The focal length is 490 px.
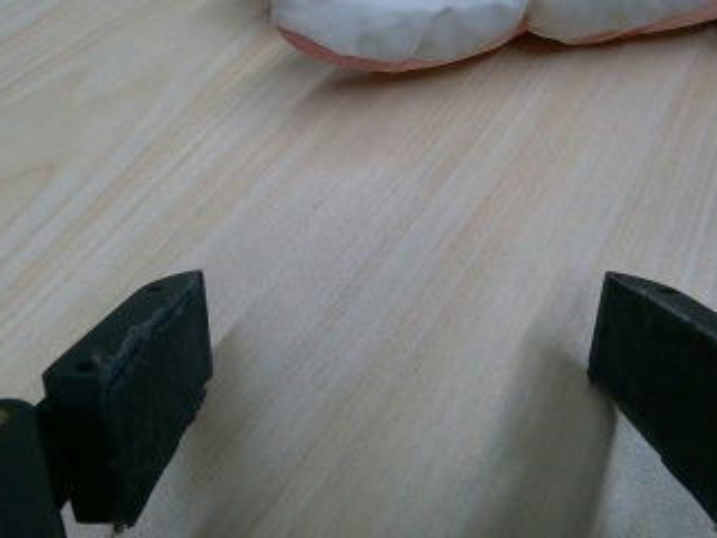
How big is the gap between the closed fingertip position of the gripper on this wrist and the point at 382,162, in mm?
38

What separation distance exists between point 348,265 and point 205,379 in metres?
0.040

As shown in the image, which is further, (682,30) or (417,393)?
(682,30)

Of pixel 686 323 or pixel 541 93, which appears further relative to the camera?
pixel 541 93

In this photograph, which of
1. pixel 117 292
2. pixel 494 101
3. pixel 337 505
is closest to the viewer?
pixel 337 505

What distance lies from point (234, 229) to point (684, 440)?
97mm

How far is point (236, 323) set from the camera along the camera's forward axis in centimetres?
10.7

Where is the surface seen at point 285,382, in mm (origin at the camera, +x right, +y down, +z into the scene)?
(-15, 24, 101)

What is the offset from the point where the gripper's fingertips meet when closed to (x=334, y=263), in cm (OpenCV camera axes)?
(-1.6, -0.8, 0.2)

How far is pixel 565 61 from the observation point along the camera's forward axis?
0.149 m

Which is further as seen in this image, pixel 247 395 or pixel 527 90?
pixel 527 90

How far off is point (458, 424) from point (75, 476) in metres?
0.067

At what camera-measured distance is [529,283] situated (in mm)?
112

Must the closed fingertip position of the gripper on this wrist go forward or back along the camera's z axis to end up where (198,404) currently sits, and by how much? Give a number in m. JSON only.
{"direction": "back", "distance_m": 0.020}

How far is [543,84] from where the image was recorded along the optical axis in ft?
0.471

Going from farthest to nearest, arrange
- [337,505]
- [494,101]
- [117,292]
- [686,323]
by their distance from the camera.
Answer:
[494,101], [117,292], [337,505], [686,323]

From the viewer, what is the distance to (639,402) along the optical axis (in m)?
0.074

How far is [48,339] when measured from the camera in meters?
0.105

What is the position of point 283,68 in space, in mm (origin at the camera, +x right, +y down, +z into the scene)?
(-23, -61, 146)

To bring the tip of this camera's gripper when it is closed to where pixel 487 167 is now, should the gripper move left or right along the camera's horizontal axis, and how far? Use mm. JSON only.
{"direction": "right", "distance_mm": 24}

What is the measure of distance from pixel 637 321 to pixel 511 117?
0.081m

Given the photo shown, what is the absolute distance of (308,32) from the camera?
122 millimetres

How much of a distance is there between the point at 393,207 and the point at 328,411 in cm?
5.2

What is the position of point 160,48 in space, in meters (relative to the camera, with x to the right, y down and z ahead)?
(-0.062, -0.069, 0.150)

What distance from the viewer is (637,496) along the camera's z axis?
0.299ft

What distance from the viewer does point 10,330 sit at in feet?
0.347
